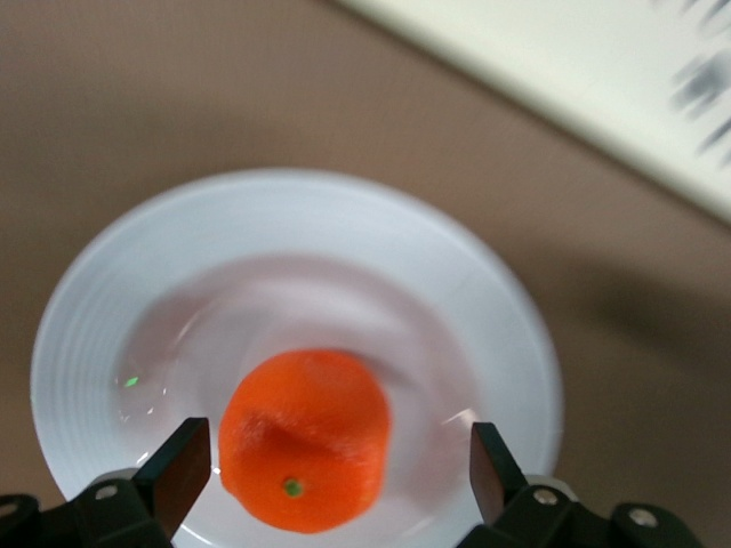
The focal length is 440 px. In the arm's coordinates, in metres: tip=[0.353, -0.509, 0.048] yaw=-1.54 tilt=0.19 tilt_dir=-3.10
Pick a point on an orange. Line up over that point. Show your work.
Orange: pixel (304, 440)
Where the gripper would land: (341, 446)
Gap right in the picture ~ -0.013 m
Gap up in the picture ~ 0.007 m
Picture right, in the arm's axes = (cos(yaw), sin(yaw)) = (cos(-1.54), sin(-1.54)) = (0.031, -1.000)
Picture up, in the arm's axes = (-sin(yaw), cos(yaw)) = (1.000, 0.031)
Move = gap right * picture right + gap up * picture up = -0.013 * (0.031, -1.000) + 0.007 * (1.000, 0.031) = (0.007, 0.013) m
Goal = tip + move = (0.353, -0.509) + (0.007, 0.013) = (0.360, -0.496) m
Distance to move = sqrt(0.007**2 + 0.013**2) = 0.015 m
Lined up to begin with (within 0.02 m)? 0.015 < 0.02, so yes
